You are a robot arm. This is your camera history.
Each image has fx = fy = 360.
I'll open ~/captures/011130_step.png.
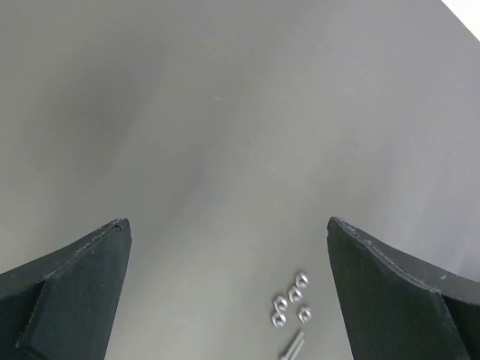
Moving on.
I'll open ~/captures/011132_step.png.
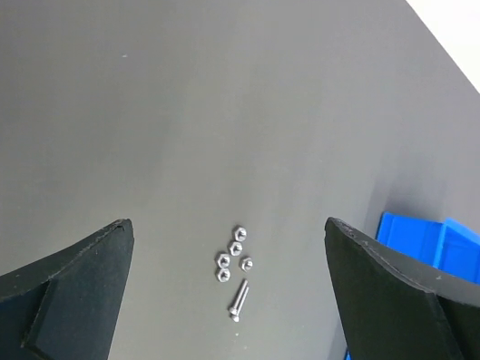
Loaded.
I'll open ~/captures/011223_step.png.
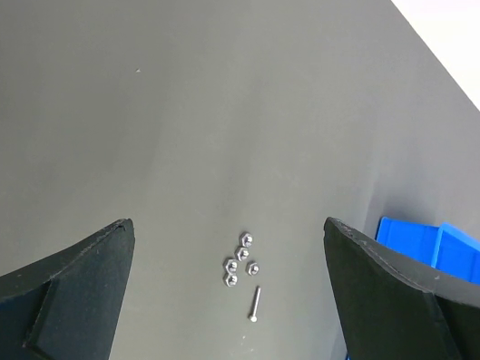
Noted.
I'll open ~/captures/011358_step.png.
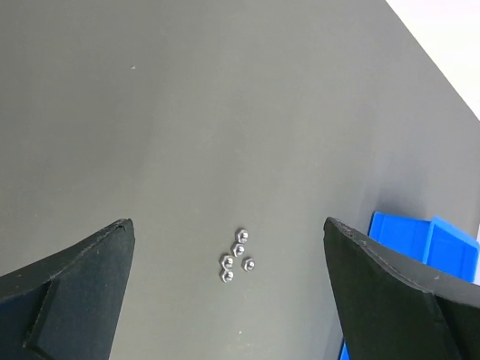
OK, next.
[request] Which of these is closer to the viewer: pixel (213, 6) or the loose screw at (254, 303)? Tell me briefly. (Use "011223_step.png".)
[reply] For pixel (213, 6) versus the loose screw at (254, 303), closer to the camera is pixel (213, 6).
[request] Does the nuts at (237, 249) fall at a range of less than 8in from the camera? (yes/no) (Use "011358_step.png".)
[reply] no
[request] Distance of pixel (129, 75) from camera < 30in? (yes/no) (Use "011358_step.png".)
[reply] yes
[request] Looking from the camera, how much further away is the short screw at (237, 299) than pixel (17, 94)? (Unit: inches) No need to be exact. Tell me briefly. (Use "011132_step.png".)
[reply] The depth of the short screw at (237, 299) exceeds that of pixel (17, 94) by 5in.
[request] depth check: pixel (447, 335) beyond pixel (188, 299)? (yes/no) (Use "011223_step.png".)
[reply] no
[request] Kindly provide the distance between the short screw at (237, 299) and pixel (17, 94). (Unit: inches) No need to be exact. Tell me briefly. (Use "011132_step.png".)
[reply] Between the short screw at (237, 299) and pixel (17, 94), the distance is 10in.
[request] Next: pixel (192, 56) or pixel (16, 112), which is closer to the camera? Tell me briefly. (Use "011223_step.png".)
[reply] From the camera's viewpoint, the closer of pixel (192, 56) and pixel (16, 112) is pixel (16, 112).
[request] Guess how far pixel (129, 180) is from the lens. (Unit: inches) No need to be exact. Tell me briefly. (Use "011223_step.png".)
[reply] Along the camera's viewing axis, pixel (129, 180) is 11in out.
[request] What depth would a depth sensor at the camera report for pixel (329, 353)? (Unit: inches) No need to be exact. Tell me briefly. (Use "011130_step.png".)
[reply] The range from the camera to pixel (329, 353) is 14in.
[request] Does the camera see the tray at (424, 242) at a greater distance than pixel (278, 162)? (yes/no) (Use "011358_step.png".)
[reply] yes
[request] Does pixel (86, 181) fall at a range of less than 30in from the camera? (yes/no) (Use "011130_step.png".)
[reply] yes
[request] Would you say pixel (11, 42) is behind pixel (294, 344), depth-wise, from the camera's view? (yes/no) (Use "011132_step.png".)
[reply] no
